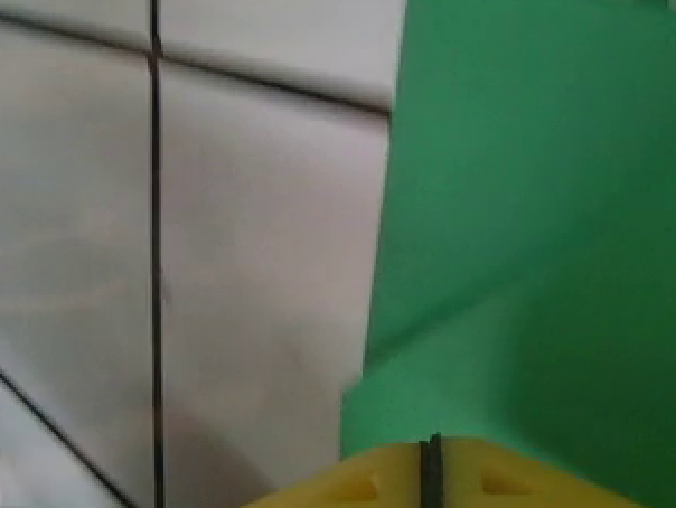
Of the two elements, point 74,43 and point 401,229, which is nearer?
point 401,229

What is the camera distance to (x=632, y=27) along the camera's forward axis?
0.276ft

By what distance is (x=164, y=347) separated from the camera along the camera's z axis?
17.7 cm

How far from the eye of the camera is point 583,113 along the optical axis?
0.091 m

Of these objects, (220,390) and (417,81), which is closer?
(417,81)

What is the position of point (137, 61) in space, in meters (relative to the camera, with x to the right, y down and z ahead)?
(-0.037, -0.036, 0.165)

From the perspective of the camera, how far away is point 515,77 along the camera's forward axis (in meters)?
0.097

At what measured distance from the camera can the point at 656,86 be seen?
0.083m

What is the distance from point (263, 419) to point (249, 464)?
1.1 centimetres

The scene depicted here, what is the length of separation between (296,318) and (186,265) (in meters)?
0.033

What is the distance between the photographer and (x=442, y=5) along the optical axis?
0.338 ft

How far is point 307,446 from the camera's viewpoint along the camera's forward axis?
0.144 meters

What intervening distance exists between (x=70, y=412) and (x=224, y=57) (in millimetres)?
115

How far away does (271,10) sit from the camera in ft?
0.428

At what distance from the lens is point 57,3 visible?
18.9 cm

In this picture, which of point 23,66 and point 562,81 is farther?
point 23,66

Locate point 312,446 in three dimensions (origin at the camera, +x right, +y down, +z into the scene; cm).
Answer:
(-0.4, 3.0, 14.3)

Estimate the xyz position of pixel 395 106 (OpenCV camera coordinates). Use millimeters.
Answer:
(7, -19, 113)

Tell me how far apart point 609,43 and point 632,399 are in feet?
0.122

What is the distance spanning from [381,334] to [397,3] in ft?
0.148

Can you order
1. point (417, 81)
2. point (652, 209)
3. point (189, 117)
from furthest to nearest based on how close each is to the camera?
point (189, 117)
point (417, 81)
point (652, 209)

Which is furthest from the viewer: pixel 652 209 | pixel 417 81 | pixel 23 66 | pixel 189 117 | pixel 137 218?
pixel 23 66

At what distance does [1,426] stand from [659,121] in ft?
0.753
